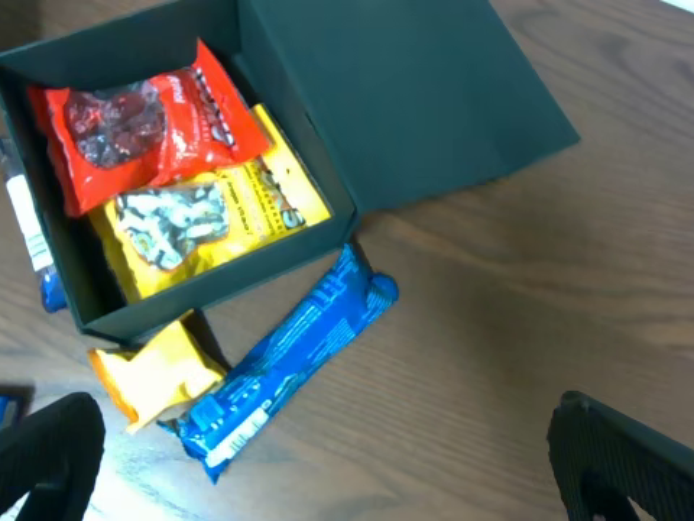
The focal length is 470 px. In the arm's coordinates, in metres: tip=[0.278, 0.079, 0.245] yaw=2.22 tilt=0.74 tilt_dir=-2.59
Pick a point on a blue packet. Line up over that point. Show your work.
Blue packet: pixel (350, 297)
Spot straight below the gripper: (289, 412)
Gap right in the picture ≈ 0.037 m
Gap up in the picture ≈ 0.076 m
Picture right, in the arm's axes = (cos(yaw), sin(yaw)) = (cos(2.22), sin(2.22)) = (-0.605, 0.797)
Picture up, in the arm's axes = (-sin(yaw), cos(yaw)) = (-0.797, -0.605)
Move = gap right · picture right + gap up · picture up = 0.037 · (-0.605, 0.797) + 0.076 · (-0.797, -0.605) = (-0.083, -0.016) m
Target = tip + move = (0.278, 0.079) + (-0.083, -0.016) = (0.195, 0.063) m
Distance to move = √((-0.083)² + (-0.016)²) = 0.085 m
Lined up already (within 0.02 m)? 0.085 ≥ 0.02, so no
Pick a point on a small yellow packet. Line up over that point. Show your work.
Small yellow packet: pixel (158, 377)
Spot straight below the gripper: (289, 412)
Gap right in the picture ≈ -0.086 m
Gap up in the picture ≈ 0.022 m
Picture right, in the arm's axes = (cos(yaw), sin(yaw)) = (cos(2.22), sin(2.22)) = (-0.605, 0.797)
Picture up, in the arm's axes = (-sin(yaw), cos(yaw)) = (-0.797, -0.605)
Move = gap right · picture right + gap up · picture up = -0.086 · (-0.605, 0.797) + 0.022 · (-0.797, -0.605) = (0.034, -0.082) m
Target = tip + move = (0.278, 0.079) + (0.034, -0.082) = (0.312, -0.003) m
Distance to move = √(0.034² + (-0.082)²) = 0.089 m
Lined up already (within 0.02 m)? 0.089 ≥ 0.02, so no
